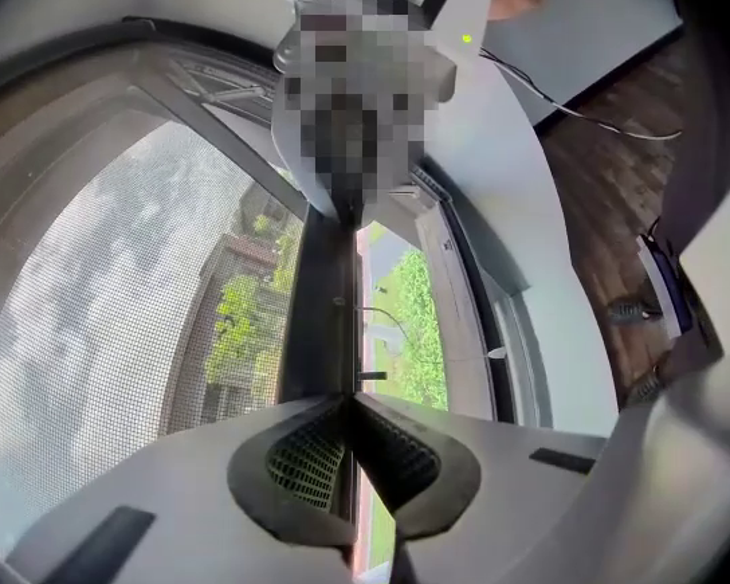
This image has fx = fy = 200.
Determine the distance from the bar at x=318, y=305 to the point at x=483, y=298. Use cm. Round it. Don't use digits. thirty-four centimetres
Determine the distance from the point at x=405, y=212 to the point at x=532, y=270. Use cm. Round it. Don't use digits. sixty-eight centimetres
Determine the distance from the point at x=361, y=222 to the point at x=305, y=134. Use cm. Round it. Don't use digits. seven centimetres
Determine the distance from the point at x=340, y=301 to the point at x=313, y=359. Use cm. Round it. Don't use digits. four centimetres
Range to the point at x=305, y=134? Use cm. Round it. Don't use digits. ten centimetres
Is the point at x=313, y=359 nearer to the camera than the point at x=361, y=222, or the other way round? the point at x=313, y=359
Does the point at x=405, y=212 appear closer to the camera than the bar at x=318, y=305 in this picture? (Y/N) N
